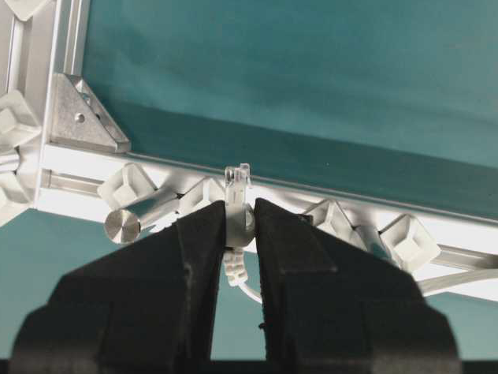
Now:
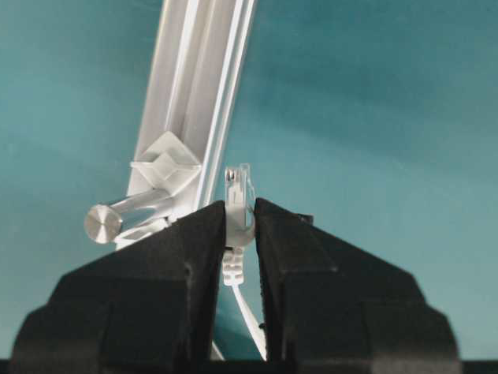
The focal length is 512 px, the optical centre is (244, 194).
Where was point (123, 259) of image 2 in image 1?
on the gripper
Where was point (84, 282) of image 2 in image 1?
on the gripper
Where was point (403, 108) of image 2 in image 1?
out of view
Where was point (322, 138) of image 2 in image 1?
out of view
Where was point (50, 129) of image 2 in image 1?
out of view
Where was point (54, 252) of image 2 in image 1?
out of view
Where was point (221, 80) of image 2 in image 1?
out of view
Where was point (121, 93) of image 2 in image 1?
out of view
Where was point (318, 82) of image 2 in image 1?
out of view
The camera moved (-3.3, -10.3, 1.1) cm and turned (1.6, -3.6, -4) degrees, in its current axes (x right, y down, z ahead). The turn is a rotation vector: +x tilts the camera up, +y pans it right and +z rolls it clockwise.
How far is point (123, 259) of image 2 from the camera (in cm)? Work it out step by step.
In image 1: it moves with the camera, so can't triangulate
Depth by eye ≈ 9.2 cm
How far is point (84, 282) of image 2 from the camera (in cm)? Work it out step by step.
In image 1: it moves with the camera, so can't triangulate
Depth by eye ≈ 8.1 cm
